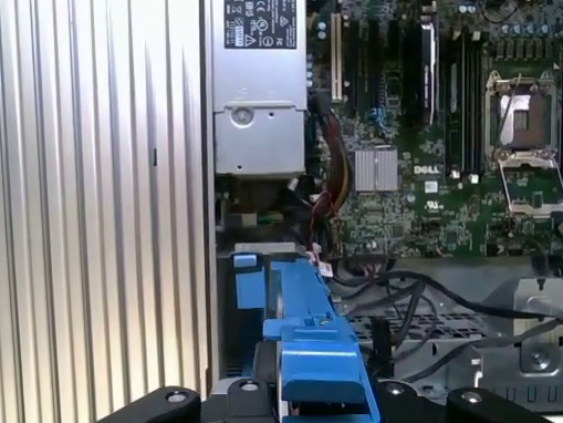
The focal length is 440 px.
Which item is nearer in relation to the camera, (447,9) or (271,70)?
(271,70)

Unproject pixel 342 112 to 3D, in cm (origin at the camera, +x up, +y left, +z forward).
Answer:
(10.5, -6.4, 46.9)

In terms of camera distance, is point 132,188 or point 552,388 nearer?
point 552,388

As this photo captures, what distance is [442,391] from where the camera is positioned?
38.2cm

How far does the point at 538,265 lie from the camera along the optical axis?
0.498 metres

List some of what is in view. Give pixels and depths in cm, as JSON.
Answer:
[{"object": "blue bracket", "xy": [315, 379], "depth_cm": 10.8}]

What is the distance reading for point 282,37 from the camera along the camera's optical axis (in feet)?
1.037

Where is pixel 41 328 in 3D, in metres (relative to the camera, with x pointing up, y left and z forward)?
(-0.134, 0.275, 0.487)

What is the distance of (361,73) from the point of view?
1.536 ft

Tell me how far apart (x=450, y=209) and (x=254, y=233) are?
22.8 cm

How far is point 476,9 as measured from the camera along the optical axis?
0.468m

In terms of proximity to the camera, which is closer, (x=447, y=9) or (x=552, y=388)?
(x=552, y=388)

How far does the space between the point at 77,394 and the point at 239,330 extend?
0.839 ft

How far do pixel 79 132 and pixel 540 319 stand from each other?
506 mm

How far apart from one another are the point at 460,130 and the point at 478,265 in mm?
150

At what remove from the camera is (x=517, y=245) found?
0.483m

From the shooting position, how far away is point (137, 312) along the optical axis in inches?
19.34

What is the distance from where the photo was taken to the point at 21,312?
488mm
